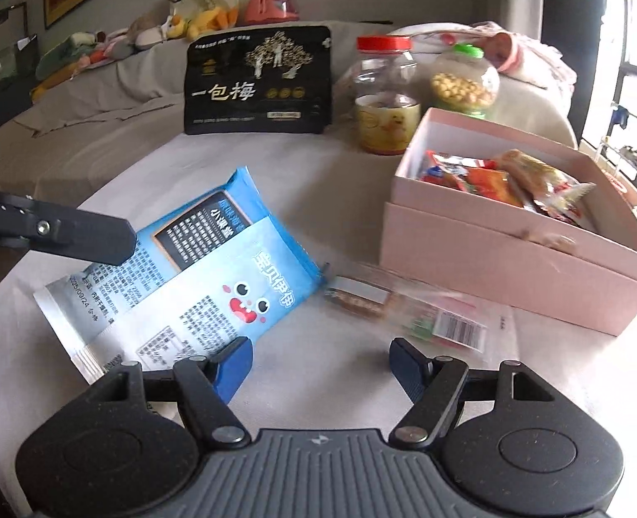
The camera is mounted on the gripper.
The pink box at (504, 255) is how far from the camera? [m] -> about 0.152 meters
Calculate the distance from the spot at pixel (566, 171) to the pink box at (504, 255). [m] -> about 0.208 meters
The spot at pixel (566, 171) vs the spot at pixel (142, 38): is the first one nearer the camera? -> yes
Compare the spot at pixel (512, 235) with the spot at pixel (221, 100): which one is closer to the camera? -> the spot at pixel (512, 235)
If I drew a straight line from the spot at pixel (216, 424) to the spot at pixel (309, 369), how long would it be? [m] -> about 0.102 meters
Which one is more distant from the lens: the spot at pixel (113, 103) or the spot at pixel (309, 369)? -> the spot at pixel (113, 103)
